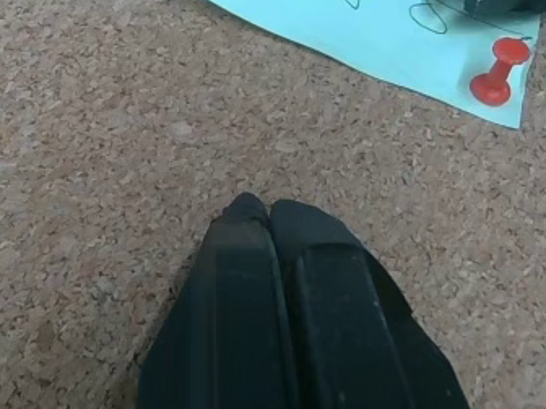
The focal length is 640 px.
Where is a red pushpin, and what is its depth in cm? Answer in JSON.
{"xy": [488, 86], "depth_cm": 12.7}
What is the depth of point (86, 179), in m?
0.11
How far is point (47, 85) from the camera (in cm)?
12.0
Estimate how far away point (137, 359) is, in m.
0.09
